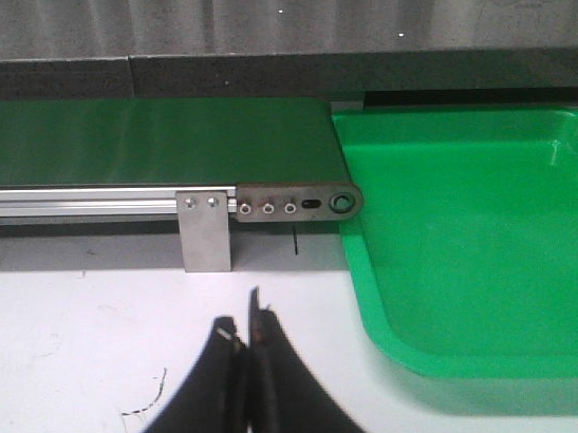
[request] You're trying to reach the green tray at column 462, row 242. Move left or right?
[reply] right
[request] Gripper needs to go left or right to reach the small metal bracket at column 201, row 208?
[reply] left
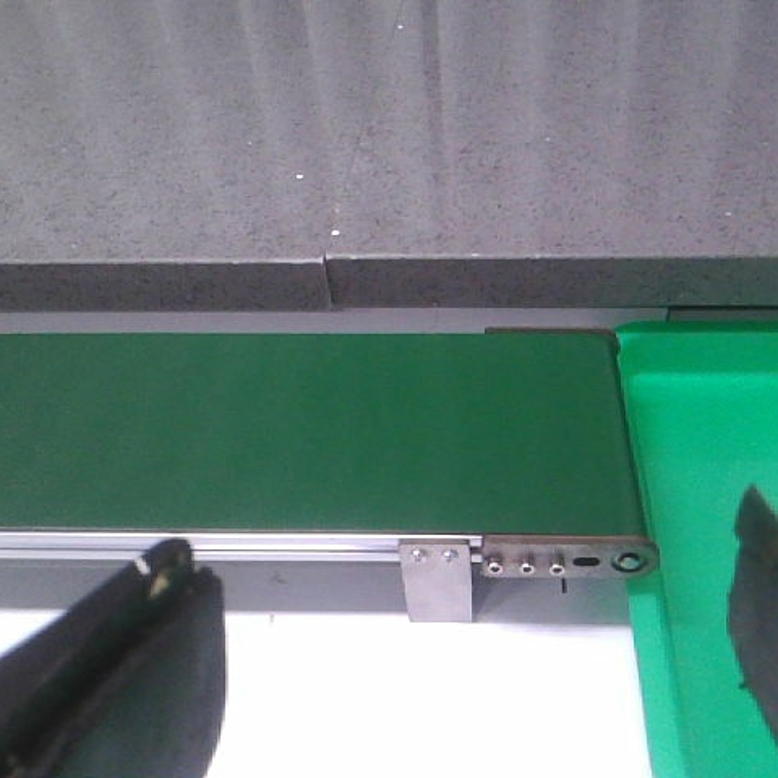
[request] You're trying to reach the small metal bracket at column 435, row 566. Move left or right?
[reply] left
